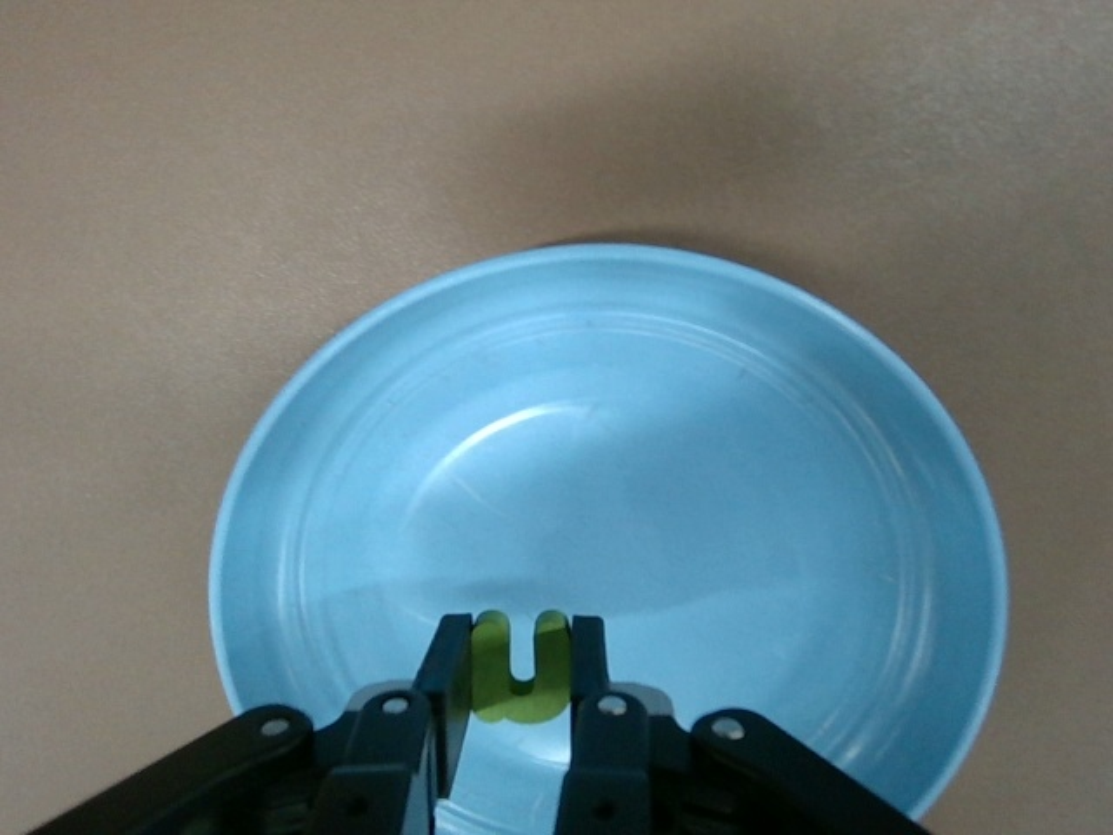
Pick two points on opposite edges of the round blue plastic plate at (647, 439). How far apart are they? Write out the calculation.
Real span ≈ 18.1 cm
Opposite edges: (246, 449), (1004, 564)
Apparent span = √((1004 − 246)² + (564 − 449)²) = 767 px
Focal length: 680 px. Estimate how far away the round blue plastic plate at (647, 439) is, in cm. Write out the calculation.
Distance from the camera = focal length × real span ÷ apparent span = 680 × 18.1 ÷ 767 = 16.0 cm
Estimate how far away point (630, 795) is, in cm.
8.8
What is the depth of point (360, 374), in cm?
16.3
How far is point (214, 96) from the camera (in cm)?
16.2
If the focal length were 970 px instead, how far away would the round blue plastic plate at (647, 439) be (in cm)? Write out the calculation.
Distance from the camera = focal length × real span ÷ apparent span = 970 × 18.1 ÷ 767 = 22.9 cm
